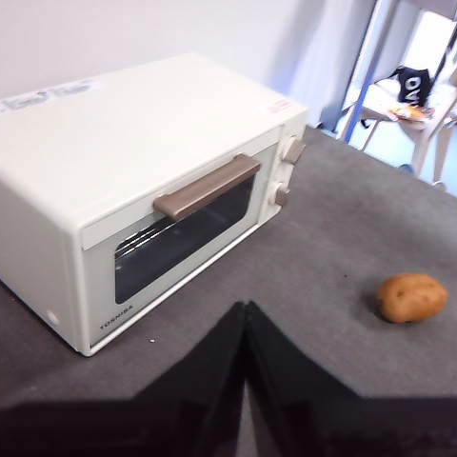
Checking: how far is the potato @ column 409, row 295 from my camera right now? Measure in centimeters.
approximately 55.0 centimetres
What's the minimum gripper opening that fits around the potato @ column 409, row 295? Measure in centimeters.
approximately 6.1 centimetres
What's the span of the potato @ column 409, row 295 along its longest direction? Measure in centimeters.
approximately 8.8 centimetres
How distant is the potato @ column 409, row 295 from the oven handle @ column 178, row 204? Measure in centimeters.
approximately 33.3 centimetres
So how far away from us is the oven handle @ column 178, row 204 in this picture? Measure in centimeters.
approximately 38.5 centimetres
